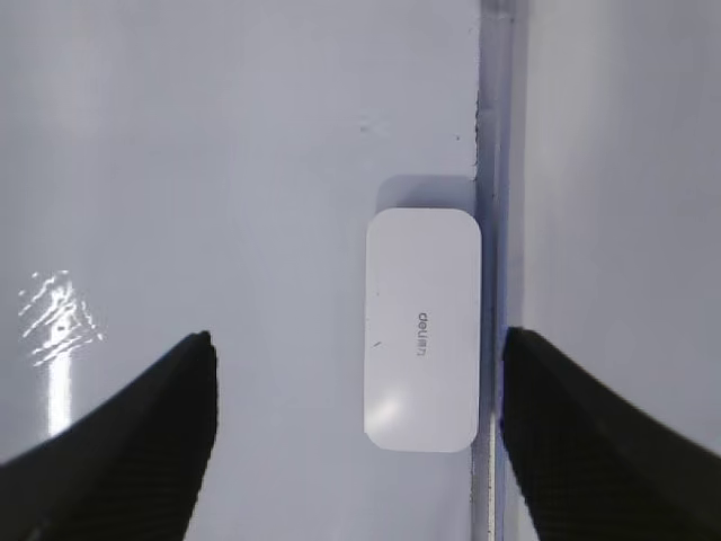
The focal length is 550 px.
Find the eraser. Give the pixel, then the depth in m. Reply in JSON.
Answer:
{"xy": [423, 329], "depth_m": 0.306}

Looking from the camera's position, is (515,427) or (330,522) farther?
(330,522)

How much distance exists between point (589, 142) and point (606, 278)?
0.260ft

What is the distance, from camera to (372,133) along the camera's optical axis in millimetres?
321

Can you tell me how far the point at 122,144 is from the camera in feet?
1.079

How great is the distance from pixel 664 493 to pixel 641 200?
0.290 metres

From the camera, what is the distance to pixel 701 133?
0.316 metres

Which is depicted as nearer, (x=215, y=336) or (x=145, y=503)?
(x=145, y=503)

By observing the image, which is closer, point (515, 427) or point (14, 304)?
point (515, 427)

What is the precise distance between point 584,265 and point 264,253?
187 mm

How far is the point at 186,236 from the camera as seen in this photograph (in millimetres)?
330

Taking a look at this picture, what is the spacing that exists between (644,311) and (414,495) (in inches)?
6.77

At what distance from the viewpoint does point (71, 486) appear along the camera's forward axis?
0.067m

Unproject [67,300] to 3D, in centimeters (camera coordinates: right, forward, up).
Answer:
(-17.8, 33.5, -3.0)

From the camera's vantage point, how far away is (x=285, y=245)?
32.7 centimetres

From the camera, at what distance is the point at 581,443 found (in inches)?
3.28

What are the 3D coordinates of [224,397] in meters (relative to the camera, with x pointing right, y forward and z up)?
(-0.083, 0.333, -0.089)

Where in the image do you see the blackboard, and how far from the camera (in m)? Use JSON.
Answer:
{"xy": [227, 169], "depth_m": 0.327}

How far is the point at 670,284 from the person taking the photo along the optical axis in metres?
0.321
